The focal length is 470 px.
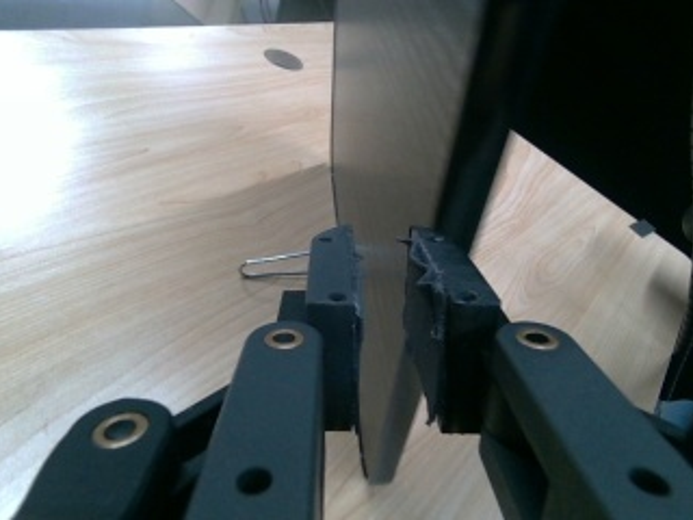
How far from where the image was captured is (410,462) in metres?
0.267

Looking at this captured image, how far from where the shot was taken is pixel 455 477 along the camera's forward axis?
0.892ft

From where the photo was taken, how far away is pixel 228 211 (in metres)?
0.351

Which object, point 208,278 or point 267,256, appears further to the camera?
point 267,256

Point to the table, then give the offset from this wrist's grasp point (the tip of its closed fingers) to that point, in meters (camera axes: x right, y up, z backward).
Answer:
[5,139], offset (-0.244, 0.086, -0.206)

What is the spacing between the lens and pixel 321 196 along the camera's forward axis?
40.6 cm

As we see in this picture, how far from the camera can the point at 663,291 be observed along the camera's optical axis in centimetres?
51.5

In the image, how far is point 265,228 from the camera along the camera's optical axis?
0.354 meters

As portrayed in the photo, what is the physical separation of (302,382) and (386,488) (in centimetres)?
21.7

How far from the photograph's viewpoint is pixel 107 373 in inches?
9.35

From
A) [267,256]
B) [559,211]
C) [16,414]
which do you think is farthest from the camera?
[559,211]

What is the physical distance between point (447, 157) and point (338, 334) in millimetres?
45

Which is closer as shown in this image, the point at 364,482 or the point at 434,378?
the point at 434,378

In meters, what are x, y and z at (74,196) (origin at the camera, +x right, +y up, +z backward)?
(-0.181, 0.043, -0.307)

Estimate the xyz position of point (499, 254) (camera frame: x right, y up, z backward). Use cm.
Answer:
(14.3, 0.5, -44.5)

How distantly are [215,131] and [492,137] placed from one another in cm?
36.5

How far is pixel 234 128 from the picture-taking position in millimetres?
427

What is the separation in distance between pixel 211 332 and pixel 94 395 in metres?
0.070
